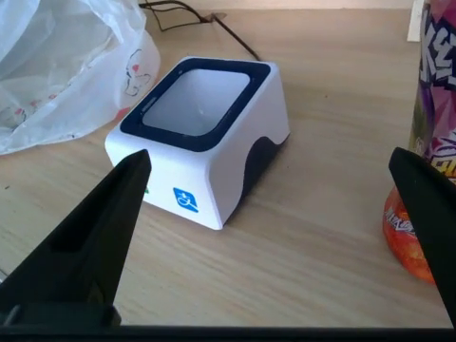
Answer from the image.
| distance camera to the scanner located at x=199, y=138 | 18.9cm. |
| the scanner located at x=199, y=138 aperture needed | 10.5cm. |
